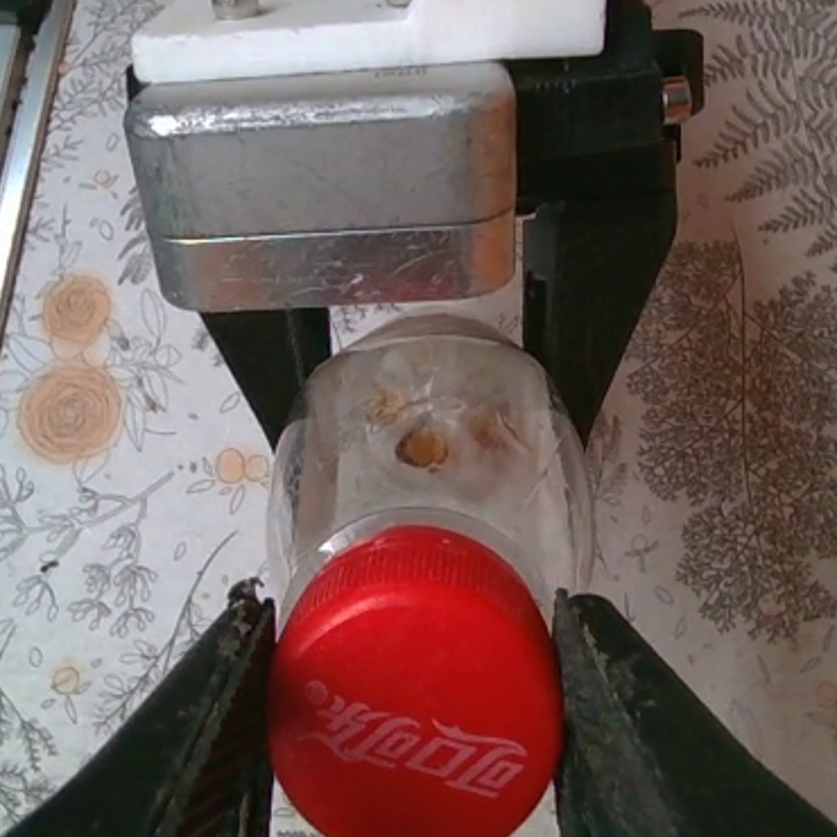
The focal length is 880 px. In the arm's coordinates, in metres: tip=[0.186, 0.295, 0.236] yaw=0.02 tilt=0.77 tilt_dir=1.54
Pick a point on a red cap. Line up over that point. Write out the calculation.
Red cap: pixel (415, 713)
Where the gripper would land: (408, 642)
Gap right in the image ≈ 0.000 m
Gap up in the image ≈ -0.006 m
Image right, in the arm's axes = (cos(yaw), sin(yaw)) = (cos(0.02), sin(0.02)) = (1.000, 0.020)
Image up, in the arm's axes = (-sin(yaw), cos(yaw)) = (-0.020, 1.000)
Move = gap right * image right + gap up * image up = 0.000 * (1.000, 0.020) + (-0.006) * (-0.020, 1.000) = (0.000, -0.006) m
Target = tip + move = (0.186, 0.295) + (0.000, -0.006) = (0.186, 0.289) m
Length of the move = sqrt(0.000^2 + (-0.006)^2) = 0.006 m
Lined up before moving (within 0.02 m)? 0.006 < 0.02, so yes
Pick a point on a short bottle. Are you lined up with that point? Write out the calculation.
Short bottle: pixel (433, 453)
Where the gripper would land: (408, 642)
Gap right in the image ≈ 0.004 m
Gap up in the image ≈ 0.024 m
Image right, in the arm's axes = (cos(yaw), sin(yaw)) = (cos(0.02), sin(0.02)) = (1.000, 0.020)
Image up, in the arm's axes = (-sin(yaw), cos(yaw)) = (-0.020, 1.000)
Move = gap right * image right + gap up * image up = 0.004 * (1.000, 0.020) + 0.024 * (-0.020, 1.000) = (0.004, 0.024) m
Target = tip + move = (0.186, 0.295) + (0.004, 0.024) = (0.190, 0.319) m
Length of the move = sqrt(0.004^2 + 0.024^2) = 0.024 m
Lined up (within 0.02 m)? 0.024 >= 0.02, so no
